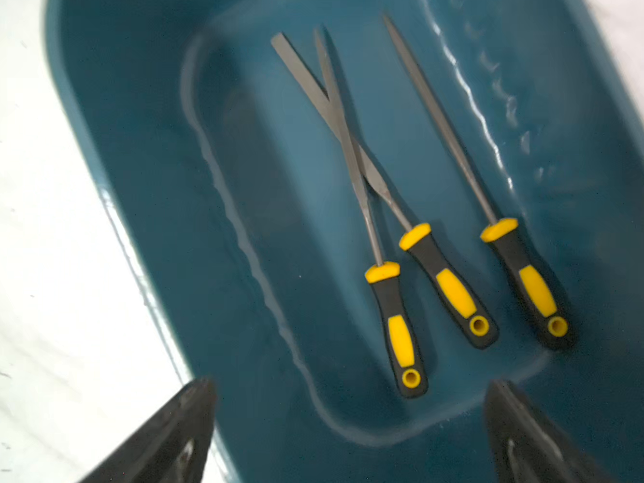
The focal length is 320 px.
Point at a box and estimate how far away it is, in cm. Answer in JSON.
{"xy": [124, 175], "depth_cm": 11.5}
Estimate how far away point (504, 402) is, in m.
0.088
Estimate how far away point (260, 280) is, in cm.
16.5
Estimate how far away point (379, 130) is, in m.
0.164
